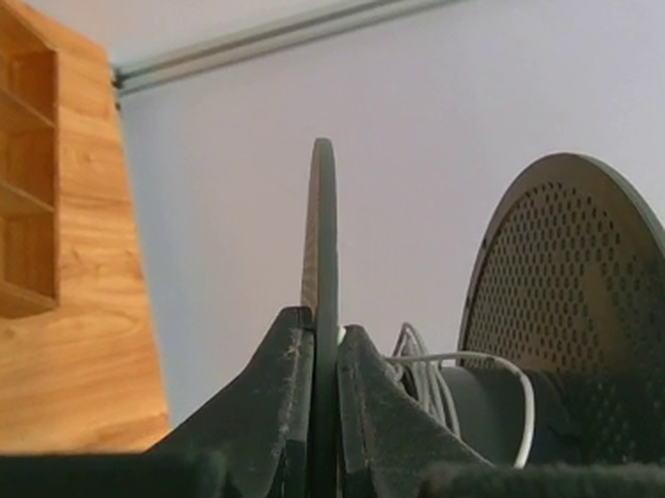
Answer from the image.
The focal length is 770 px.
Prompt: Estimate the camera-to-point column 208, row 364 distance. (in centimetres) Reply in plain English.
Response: 96.6 cm.

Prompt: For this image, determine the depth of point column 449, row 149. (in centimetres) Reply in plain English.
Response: Maybe 91.2 cm.

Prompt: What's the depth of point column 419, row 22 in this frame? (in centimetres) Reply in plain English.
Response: I'd estimate 93.2 cm.

